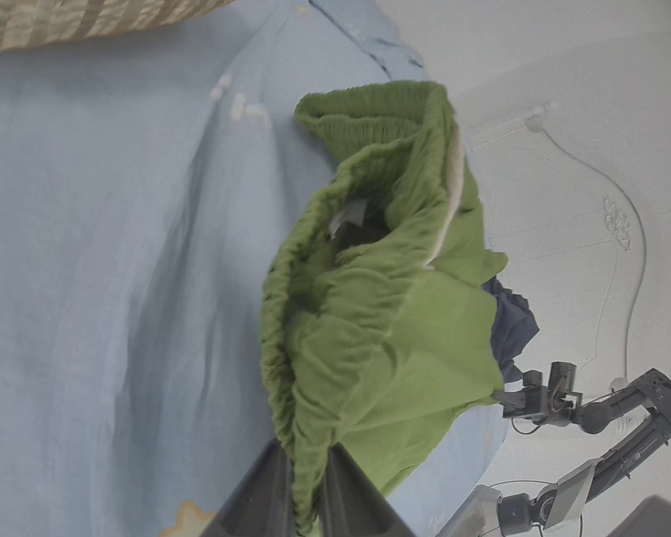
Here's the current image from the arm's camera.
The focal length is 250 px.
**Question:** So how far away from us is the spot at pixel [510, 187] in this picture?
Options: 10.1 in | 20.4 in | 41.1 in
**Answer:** 41.1 in

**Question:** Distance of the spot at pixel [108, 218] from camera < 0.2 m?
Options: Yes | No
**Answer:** Yes

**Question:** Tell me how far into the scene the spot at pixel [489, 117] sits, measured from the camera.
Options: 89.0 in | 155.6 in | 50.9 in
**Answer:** 50.9 in

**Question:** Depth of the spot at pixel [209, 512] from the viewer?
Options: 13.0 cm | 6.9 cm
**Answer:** 6.9 cm

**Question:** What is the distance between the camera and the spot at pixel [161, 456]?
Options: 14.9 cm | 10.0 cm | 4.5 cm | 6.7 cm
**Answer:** 6.7 cm

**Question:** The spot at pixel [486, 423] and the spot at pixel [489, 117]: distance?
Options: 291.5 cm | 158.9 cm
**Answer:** 158.9 cm

